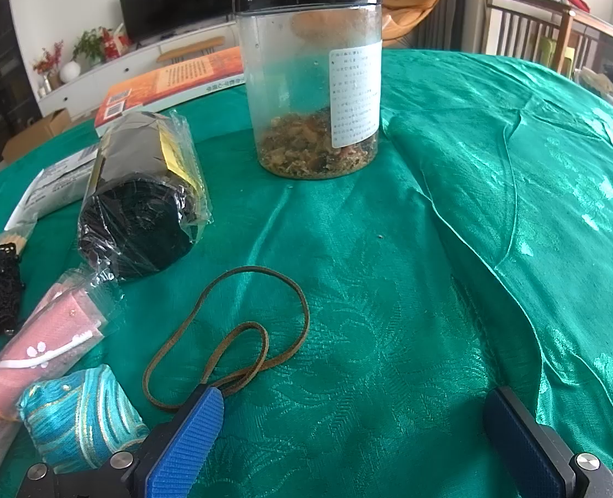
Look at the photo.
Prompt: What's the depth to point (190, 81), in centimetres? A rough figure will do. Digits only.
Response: 35

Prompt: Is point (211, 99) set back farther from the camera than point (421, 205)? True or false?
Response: true

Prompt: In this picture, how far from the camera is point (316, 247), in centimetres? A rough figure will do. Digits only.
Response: 16

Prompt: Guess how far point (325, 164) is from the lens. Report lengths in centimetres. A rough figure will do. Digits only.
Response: 20

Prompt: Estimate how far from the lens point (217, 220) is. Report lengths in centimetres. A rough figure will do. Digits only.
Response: 19

